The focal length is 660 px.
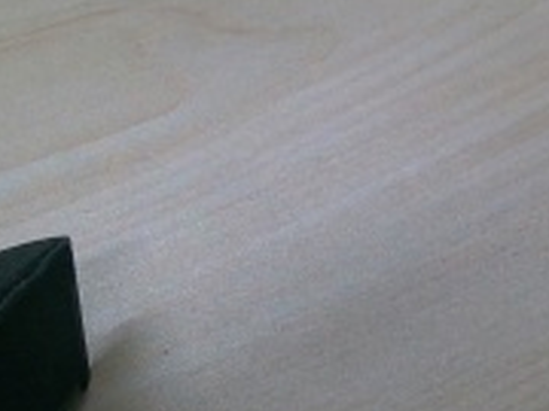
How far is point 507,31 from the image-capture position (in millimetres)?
128

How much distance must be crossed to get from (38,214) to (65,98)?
0.024 metres

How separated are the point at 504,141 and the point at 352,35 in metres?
0.037

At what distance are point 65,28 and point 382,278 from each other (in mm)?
81

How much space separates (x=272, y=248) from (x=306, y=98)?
31mm

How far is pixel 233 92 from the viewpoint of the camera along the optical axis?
4.98 inches

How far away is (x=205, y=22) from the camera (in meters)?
0.135

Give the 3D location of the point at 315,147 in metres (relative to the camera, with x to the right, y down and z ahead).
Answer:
(0.008, -0.010, 0.119)

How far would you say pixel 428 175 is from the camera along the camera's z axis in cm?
11.5

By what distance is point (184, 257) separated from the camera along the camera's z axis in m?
0.111

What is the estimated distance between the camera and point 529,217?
10.9 cm

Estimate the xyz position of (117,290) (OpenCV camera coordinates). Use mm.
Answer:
(-25, 14, 110)

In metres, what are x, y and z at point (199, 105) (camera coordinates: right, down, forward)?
(-0.013, -0.019, 0.126)

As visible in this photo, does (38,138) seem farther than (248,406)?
Yes

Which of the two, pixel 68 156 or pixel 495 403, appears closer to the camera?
pixel 495 403

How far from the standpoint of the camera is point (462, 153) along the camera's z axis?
116 millimetres

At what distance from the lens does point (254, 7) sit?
0.446 ft

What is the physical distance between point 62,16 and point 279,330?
0.261ft

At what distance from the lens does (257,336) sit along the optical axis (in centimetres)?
10.4
